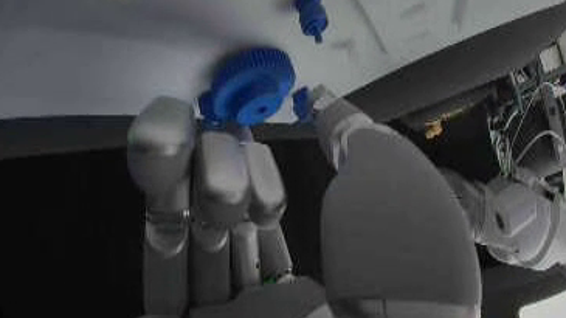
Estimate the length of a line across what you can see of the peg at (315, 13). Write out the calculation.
Actual size: about 1.3 cm
Edges: (297, 21), (325, 10)
Size in the image = sqrt((325 - 297)^2 + (21 - 10)^2) = 30 px
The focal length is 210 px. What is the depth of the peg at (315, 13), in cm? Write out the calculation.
Distance = focal length * actual size / size in the image = 210 * 1.3 / 30 = 9.1 cm
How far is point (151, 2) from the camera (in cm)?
6.3
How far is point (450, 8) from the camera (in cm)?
10.6
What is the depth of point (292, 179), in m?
0.89
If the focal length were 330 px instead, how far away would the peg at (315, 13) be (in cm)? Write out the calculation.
Distance = focal length * actual size / size in the image = 330 * 1.3 / 30 = 14.3 cm
